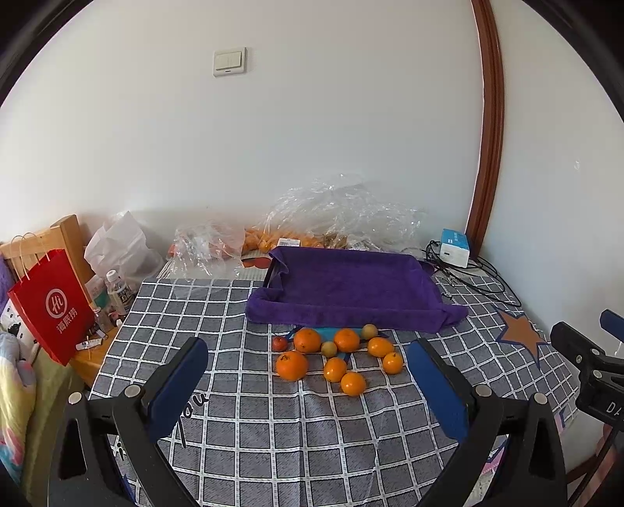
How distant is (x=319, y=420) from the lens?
25.2 cm

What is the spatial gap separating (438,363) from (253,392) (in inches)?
10.45

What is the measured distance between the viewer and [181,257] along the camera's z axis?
18.87 inches

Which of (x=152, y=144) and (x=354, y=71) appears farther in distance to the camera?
(x=152, y=144)

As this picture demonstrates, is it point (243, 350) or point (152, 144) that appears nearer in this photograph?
point (243, 350)

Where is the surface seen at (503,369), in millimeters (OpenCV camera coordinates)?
(326, 166, 275)

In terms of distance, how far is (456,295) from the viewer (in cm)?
46.7

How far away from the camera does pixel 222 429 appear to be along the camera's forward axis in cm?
23.3

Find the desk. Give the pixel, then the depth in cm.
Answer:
(273,437), 23.2 cm

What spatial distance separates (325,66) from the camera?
17.84 inches

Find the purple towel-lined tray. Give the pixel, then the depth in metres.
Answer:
(351, 285), 0.493 metres

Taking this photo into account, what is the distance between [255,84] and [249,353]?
619 millimetres

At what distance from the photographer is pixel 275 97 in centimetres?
49.4

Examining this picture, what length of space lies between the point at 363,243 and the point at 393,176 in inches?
9.17

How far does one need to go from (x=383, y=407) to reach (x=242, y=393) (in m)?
0.18

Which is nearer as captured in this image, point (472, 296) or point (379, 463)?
point (379, 463)

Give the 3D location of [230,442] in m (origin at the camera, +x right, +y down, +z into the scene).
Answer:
(-0.092, 0.204, 0.221)

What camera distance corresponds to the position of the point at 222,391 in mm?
279

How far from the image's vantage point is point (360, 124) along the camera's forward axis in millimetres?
546
